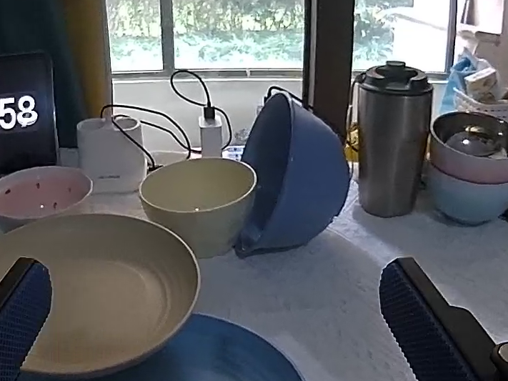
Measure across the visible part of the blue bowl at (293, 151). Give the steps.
True size ≈ 13.4 cm
Edges: (289, 248), (301, 104)
Apparent size = √((301 − 289)² + (248 − 104)²) = 144 px
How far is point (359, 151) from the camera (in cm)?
49.5
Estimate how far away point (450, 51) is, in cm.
213.3
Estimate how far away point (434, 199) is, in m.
0.46
